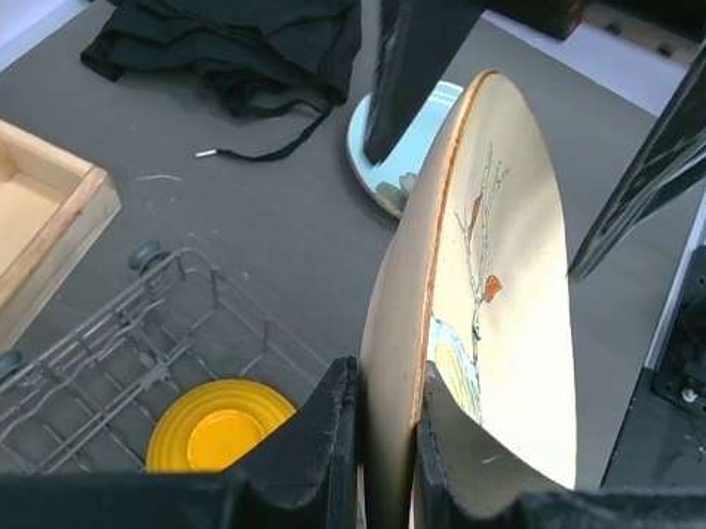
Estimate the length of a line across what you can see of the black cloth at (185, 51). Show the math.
True size ≈ 28.1 cm
Edges: (83, 51), (356, 51)
Apparent size = 356 - 83 = 273 px
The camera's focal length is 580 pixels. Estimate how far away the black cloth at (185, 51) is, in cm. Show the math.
Distance from the camera = focal length · true size / apparent size = 580 · 28.1 / 273 = 59.7 cm
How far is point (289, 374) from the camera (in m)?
0.51
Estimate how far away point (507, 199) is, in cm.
21.4
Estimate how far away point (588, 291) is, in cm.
60.2
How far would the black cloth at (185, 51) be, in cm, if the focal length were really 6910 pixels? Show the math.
Distance from the camera = focal length · true size / apparent size = 6910 · 28.1 / 273 = 711.2 cm
